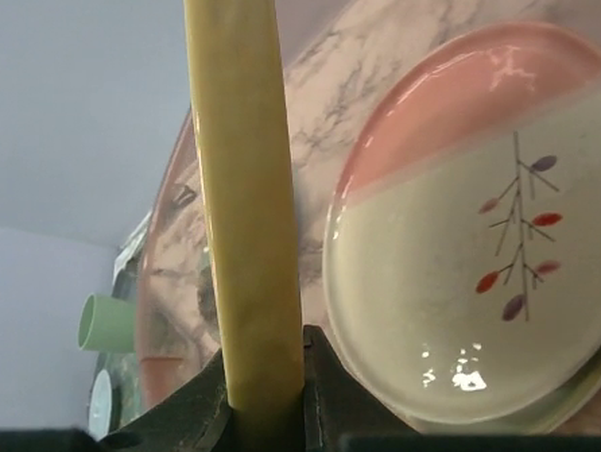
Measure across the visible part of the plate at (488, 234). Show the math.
Physical size ~ 19.7 cm
Edges: (425, 420), (556, 27)
Size in pixels = sqrt((556 - 425)**2 + (420 - 27)**2) = 414 px
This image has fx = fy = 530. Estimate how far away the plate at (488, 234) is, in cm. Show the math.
Distance from the camera = focal length * physical size / size in pixels = 530 * 19.7 / 414 = 25.2 cm
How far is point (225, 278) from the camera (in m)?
0.088
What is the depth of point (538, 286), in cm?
23.4
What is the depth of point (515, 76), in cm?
25.6
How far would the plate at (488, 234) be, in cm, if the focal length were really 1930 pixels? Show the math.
Distance from the camera = focal length * physical size / size in pixels = 1930 * 19.7 / 414 = 91.8 cm
